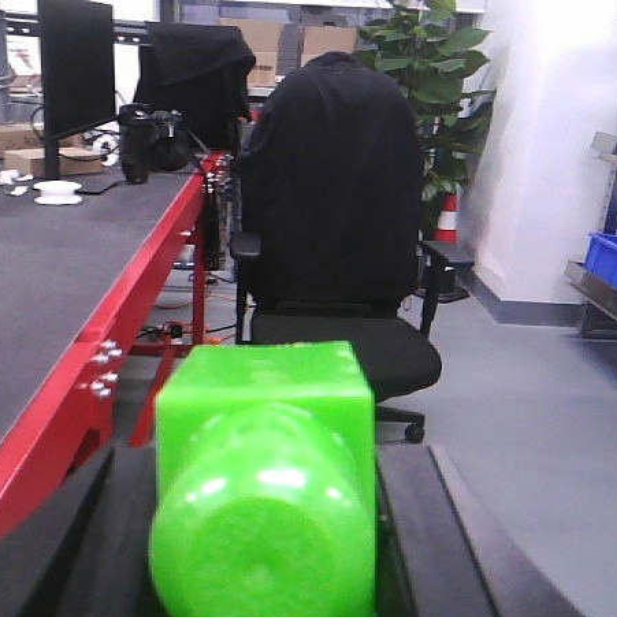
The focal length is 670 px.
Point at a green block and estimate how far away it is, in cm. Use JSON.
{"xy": [264, 532], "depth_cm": 8.1}
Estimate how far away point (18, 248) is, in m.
1.26
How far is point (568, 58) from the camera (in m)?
3.78
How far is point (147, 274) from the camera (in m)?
1.27
